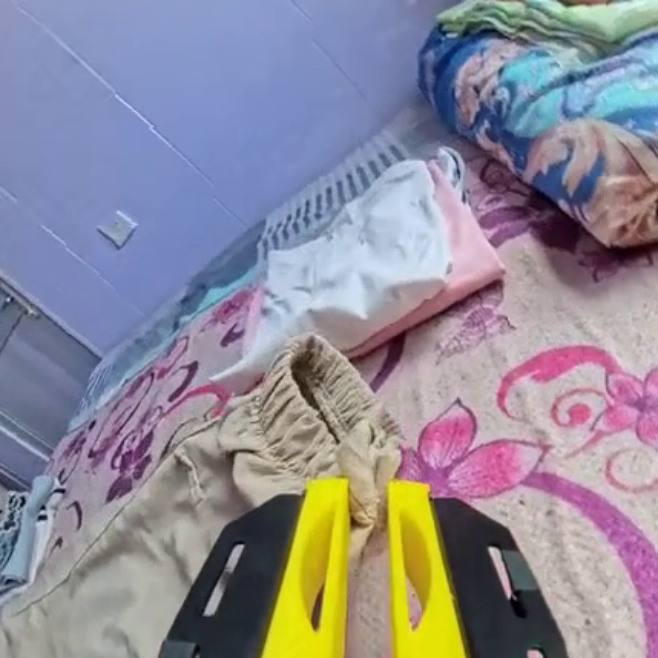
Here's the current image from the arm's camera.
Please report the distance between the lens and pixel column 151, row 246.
1.38 m

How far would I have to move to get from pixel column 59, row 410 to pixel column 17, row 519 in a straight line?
1.27 m

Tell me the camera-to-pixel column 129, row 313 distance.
1.50 m

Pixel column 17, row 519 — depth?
0.64 m

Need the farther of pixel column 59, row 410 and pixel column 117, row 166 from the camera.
Pixel column 59, row 410

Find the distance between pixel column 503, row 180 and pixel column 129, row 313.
1.37 m

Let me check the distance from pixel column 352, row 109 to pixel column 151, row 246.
0.72 m

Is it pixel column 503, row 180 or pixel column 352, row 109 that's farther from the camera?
Pixel column 352, row 109

